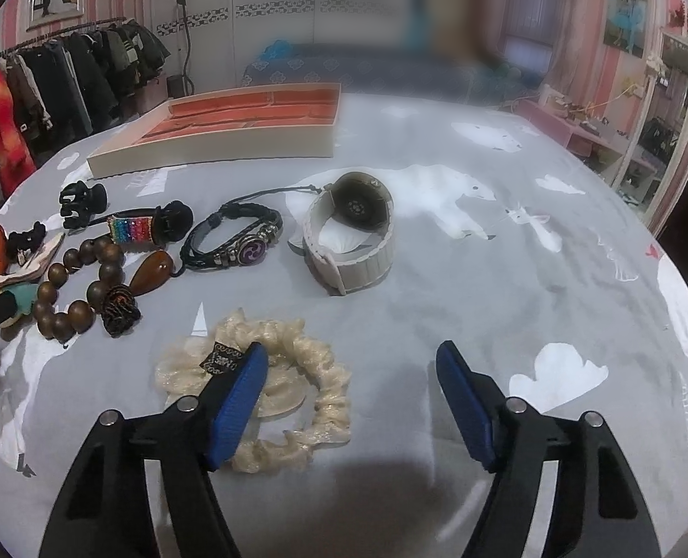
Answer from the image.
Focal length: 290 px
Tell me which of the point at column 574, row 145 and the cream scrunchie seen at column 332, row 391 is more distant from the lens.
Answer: the point at column 574, row 145
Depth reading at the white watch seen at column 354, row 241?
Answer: approximately 18.9 cm
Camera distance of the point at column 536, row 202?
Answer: approximately 23.2 cm
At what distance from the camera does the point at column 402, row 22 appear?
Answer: approximately 235.6 cm
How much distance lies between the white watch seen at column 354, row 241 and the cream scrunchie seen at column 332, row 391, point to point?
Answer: approximately 11.1 cm
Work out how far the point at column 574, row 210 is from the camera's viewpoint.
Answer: approximately 23.0 cm
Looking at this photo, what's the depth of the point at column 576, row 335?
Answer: approximately 13.4 cm
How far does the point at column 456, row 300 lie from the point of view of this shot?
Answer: approximately 15.6 cm
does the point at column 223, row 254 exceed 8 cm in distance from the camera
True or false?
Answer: true
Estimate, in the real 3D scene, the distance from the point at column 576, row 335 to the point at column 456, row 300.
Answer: approximately 8.3 cm
